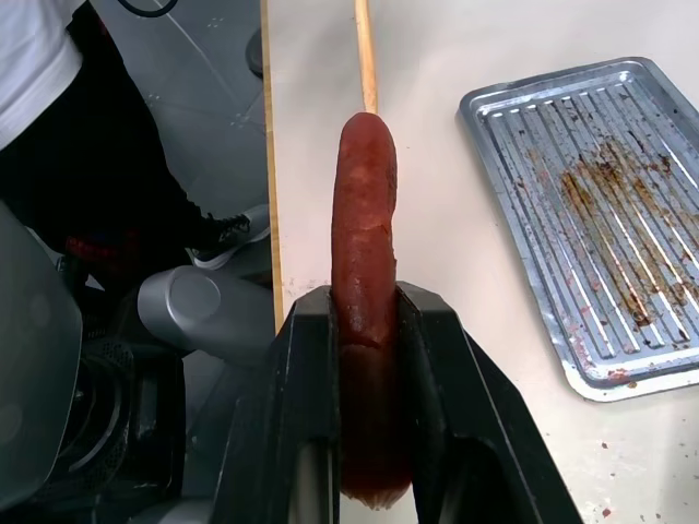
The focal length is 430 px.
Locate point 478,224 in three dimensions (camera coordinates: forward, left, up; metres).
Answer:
(0.283, -0.089, 0.025)

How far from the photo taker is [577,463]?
21.7 centimetres

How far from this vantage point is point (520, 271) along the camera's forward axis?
0.865 feet

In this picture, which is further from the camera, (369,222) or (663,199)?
(663,199)

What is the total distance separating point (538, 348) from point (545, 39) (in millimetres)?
248

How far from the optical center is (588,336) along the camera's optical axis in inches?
9.29

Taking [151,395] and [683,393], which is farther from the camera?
[151,395]

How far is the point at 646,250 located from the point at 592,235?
29 millimetres

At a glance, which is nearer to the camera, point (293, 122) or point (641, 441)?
point (641, 441)

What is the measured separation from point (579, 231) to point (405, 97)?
0.560ft

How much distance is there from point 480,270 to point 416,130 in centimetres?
12.6

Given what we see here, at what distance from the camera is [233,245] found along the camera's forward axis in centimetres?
122.8

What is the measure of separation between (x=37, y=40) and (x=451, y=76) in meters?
0.39

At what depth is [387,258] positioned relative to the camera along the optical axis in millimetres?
88

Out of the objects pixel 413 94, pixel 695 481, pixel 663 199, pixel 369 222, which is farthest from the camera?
pixel 413 94

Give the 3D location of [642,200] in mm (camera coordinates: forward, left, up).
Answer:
(261, -184, 38)

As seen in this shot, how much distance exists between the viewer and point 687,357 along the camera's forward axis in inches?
8.76

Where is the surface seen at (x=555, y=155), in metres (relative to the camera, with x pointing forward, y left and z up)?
(0.286, -0.142, 0.072)

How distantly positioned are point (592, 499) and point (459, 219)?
6.76 inches

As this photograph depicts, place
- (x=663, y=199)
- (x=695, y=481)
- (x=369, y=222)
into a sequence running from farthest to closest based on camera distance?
(x=663, y=199) → (x=695, y=481) → (x=369, y=222)

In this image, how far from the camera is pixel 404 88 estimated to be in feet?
1.15

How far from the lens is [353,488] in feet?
0.24

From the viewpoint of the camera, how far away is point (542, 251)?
0.850ft
